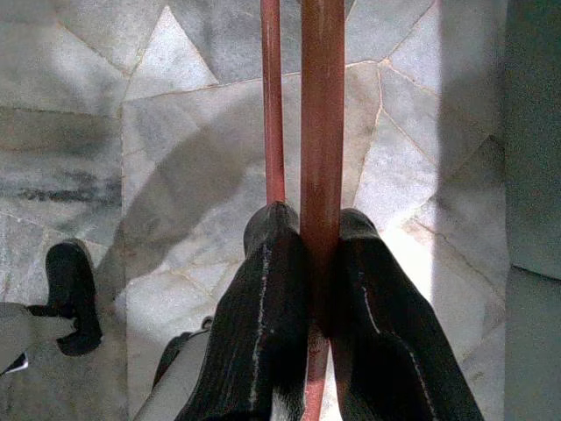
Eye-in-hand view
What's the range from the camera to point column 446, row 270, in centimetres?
roughly 68.3 centimetres
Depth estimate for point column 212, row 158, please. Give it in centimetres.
roughly 64.4 centimetres
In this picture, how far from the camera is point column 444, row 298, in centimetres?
roughly 68.6 centimetres
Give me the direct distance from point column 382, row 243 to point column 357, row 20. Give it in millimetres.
roughly 691 millimetres
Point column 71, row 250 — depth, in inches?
roughly 24.4 inches
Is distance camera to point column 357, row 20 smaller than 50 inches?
yes
